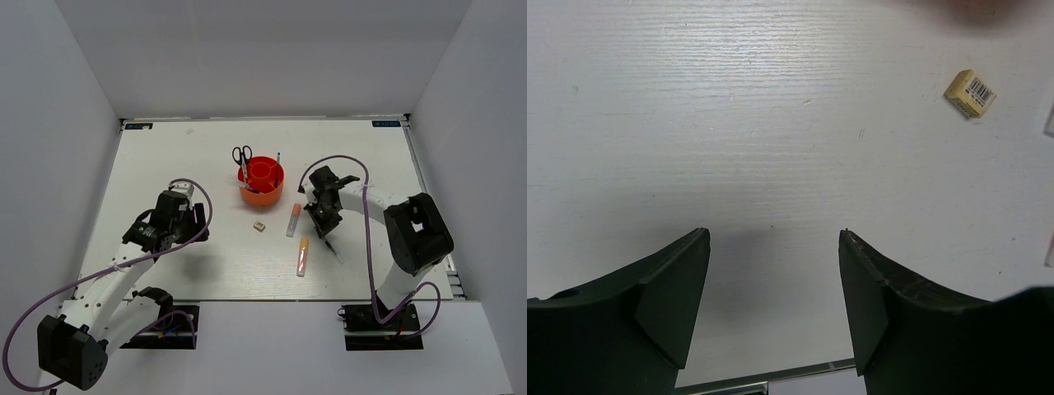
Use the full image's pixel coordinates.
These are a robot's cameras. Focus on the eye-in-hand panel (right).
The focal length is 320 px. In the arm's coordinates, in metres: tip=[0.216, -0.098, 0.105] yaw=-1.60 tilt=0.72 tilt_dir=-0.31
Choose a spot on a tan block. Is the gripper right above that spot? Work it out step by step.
Tan block: pixel (972, 93)
Spot straight below the gripper: (748, 197)
Offset right in the image ≈ 0.169 m
Offset up in the image ≈ 0.078 m
Image right, in the arm's axes = (cos(yaw), sin(yaw)) = (cos(-1.60), sin(-1.60)) = (-0.029, -1.000)
Image up, in the arm's axes = (-sin(yaw), cos(yaw)) = (1.000, -0.029)
Move = offset right × image right + offset up × image up = 0.169 × (-0.029, -1.000) + 0.078 × (1.000, -0.029) = (0.073, -0.171) m
Target = tip + move = (0.216, -0.098) + (0.073, -0.171) = (0.289, -0.269) m
Length of the move = √(0.073² + (-0.171)²) = 0.186 m
Lined up (within 0.02 m)? 0.186 ≥ 0.02, so no
